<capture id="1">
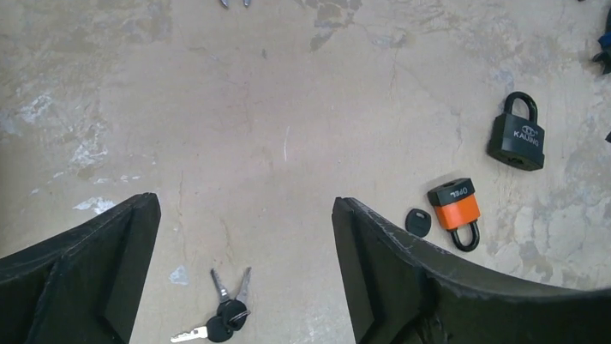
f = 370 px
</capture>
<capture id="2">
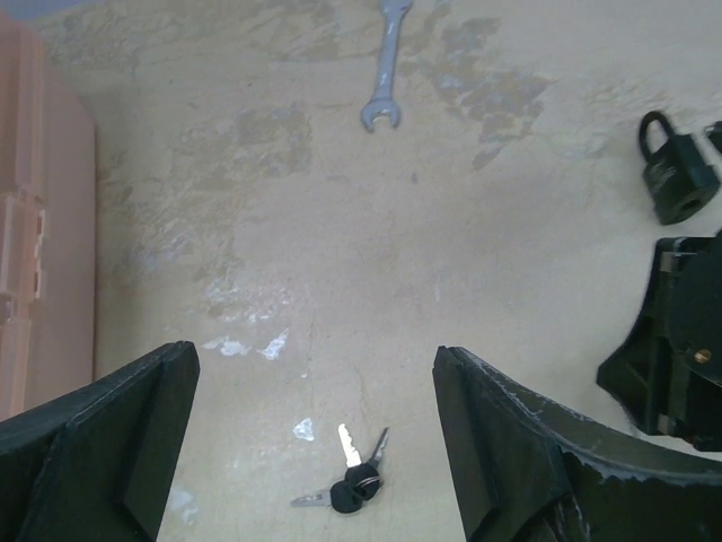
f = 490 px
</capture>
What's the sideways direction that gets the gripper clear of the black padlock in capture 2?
Left

